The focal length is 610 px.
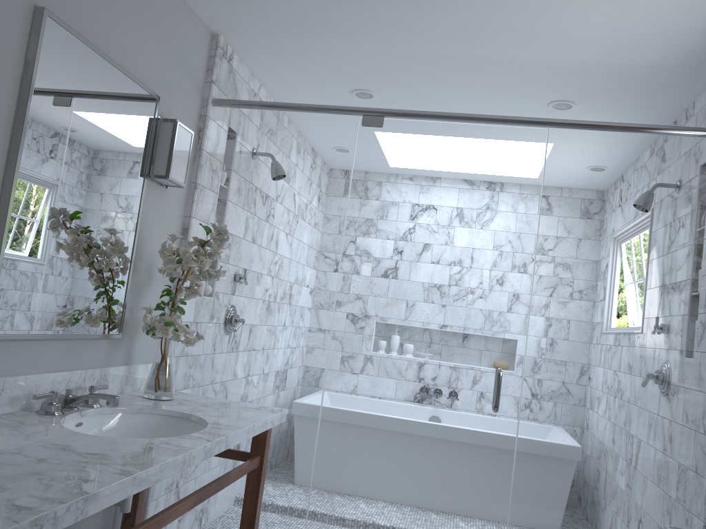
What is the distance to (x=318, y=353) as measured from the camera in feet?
22.6

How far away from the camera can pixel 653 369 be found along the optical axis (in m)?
5.30

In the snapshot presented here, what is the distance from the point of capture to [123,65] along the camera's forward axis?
2.24 m

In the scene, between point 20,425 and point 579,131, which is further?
point 579,131

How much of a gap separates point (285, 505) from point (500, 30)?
424 centimetres

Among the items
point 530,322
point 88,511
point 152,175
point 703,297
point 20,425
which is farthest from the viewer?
point 530,322

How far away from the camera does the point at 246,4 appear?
2.59 m

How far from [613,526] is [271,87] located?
4.49 metres

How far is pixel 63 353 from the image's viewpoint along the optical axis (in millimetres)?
2088

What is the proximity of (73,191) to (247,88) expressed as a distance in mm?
1520

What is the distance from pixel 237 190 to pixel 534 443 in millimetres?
3868

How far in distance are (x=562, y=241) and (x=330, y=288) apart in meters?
2.80

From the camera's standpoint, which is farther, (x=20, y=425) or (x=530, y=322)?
(x=530, y=322)

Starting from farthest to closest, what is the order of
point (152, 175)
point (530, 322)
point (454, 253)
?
point (454, 253) → point (530, 322) → point (152, 175)

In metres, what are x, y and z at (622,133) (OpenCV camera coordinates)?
(2.99, -1.46, 6.78)

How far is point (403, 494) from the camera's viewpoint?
537 cm

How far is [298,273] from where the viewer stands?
6.95 meters

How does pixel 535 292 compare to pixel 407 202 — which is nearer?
pixel 535 292

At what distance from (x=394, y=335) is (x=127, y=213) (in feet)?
15.6

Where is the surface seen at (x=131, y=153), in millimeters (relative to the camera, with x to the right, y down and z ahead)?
(-837, -421, 2309)

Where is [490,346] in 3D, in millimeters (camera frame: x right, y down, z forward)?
(1508, 896, 6704)

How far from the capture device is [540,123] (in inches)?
103

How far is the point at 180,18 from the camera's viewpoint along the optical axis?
261 centimetres
